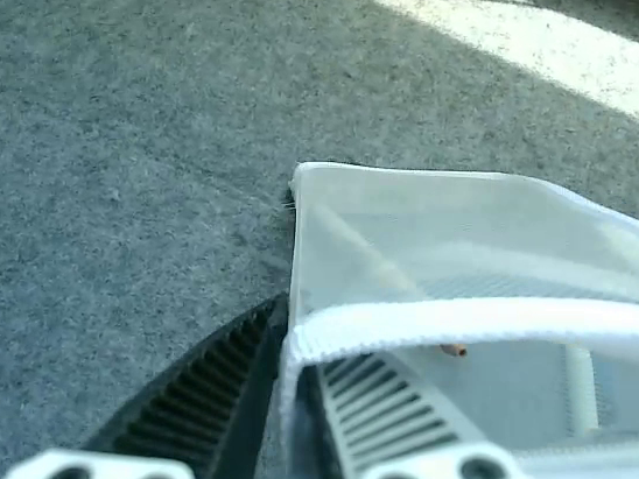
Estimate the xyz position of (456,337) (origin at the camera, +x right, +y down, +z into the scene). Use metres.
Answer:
(0.026, 0.019, 0.103)

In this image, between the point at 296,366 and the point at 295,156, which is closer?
the point at 296,366

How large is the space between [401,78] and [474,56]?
48 millimetres

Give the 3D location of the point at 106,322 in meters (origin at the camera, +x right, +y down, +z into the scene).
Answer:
(-0.107, 0.042, 0.264)

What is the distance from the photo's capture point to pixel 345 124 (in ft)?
0.992

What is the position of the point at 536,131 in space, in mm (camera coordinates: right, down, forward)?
(128, -64, 315)

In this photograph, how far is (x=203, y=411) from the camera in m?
0.093

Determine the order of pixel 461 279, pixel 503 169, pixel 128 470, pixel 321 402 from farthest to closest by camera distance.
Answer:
pixel 503 169 > pixel 461 279 > pixel 321 402 > pixel 128 470

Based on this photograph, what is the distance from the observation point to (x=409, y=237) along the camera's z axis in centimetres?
27.9

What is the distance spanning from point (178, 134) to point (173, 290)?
0.087 meters

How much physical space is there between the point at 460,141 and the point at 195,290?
17.2 cm

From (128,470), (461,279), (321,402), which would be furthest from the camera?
(461,279)

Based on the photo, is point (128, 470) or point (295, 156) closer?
point (128, 470)

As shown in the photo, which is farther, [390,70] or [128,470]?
[390,70]

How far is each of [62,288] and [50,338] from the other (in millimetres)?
25

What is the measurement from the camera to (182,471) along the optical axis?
75 millimetres

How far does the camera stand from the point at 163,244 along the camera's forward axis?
27.5 cm

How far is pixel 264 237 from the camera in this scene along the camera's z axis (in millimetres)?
282

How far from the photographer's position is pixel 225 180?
0.941 ft

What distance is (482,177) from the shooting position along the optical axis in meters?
0.293

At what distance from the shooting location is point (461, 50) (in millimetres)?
322

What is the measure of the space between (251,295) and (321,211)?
0.057m

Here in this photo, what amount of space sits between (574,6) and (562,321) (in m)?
0.303
